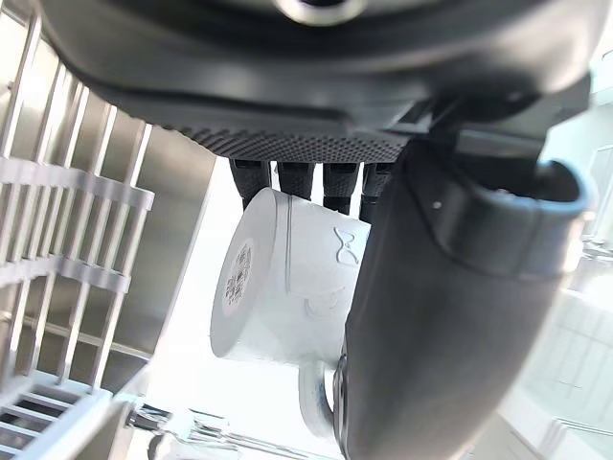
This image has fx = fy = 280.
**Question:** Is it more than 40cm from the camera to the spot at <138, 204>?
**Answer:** No.

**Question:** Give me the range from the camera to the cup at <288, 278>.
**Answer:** 9.4cm.

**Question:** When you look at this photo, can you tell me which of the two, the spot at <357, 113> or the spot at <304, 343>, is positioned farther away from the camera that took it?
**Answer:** The spot at <304, 343>.

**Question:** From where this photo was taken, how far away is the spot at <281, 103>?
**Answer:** 4.8cm.

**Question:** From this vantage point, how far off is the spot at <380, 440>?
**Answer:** 6.7cm.

